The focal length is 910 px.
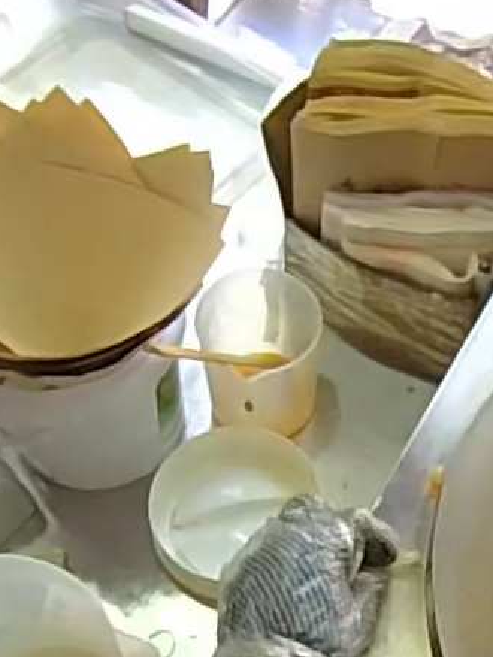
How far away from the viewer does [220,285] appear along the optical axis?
0.718m

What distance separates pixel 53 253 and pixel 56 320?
0.048m

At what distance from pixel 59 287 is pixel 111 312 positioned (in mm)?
41

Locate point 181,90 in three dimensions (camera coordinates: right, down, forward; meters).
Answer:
(-0.067, -0.251, 1.032)

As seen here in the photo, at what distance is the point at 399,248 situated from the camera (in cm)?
68.8

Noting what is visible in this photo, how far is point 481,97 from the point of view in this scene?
0.640 meters

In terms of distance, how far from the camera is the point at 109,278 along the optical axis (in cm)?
69.8

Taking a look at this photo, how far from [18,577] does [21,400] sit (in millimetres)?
186

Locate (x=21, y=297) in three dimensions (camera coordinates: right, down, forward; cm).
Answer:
(-15.9, -2.0, 67.8)

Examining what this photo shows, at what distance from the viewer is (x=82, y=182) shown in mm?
683

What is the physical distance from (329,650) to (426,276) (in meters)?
0.353

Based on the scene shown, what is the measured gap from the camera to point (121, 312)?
70.2cm

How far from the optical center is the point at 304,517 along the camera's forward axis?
0.459 meters

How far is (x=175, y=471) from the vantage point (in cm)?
70.1

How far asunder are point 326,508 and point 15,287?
309mm

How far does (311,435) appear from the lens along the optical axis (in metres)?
0.860

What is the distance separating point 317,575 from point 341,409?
0.445 m

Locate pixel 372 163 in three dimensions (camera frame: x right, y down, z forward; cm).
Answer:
(9.1, -11.6, 66.8)
